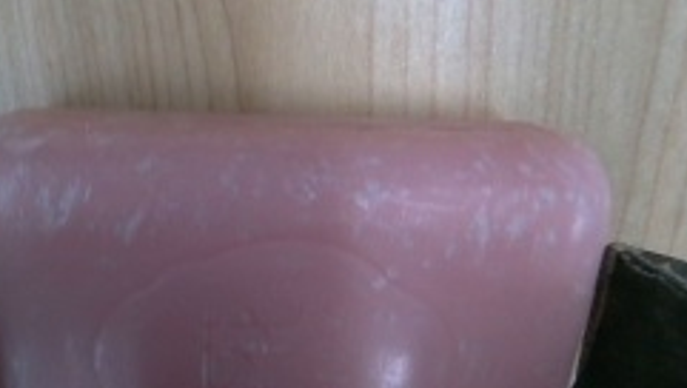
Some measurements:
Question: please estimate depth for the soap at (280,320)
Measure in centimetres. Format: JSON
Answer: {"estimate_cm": 6.7}

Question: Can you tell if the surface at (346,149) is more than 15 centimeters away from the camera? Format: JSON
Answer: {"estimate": false}

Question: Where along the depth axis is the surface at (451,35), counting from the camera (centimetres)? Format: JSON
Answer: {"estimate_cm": 9.4}

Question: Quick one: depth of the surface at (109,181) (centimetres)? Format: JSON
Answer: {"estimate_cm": 6.2}

